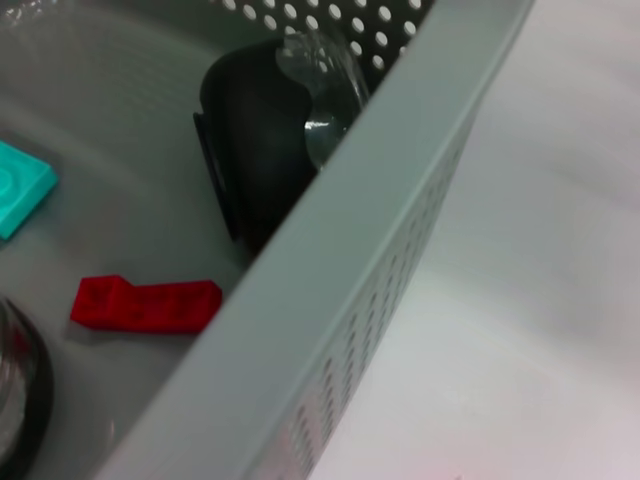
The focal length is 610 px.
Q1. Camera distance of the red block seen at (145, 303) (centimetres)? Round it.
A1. 21

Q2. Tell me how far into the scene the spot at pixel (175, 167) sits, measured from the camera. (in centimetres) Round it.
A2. 25

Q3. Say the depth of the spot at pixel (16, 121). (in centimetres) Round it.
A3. 26

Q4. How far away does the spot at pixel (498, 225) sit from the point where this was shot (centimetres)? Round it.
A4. 23

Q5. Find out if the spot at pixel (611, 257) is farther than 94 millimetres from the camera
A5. yes

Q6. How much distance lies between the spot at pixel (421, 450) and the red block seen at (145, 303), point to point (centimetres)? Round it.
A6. 10

